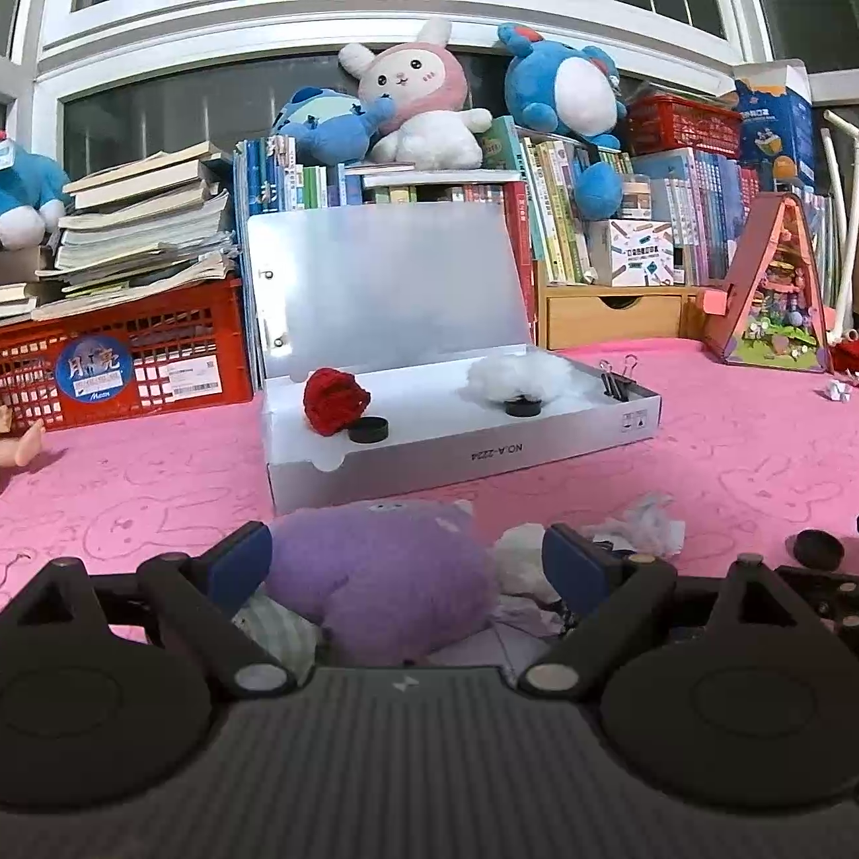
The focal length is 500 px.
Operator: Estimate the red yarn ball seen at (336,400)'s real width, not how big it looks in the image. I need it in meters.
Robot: 0.053 m wide.
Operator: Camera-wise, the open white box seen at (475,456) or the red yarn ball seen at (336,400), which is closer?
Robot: The open white box is closer.
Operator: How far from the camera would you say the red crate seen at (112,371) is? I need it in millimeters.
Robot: The depth is 498 mm.
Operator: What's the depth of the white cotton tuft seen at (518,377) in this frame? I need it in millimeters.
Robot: Estimated at 441 mm.
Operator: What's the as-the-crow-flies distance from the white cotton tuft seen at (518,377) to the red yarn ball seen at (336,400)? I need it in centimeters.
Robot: The distance is about 16.4 cm.
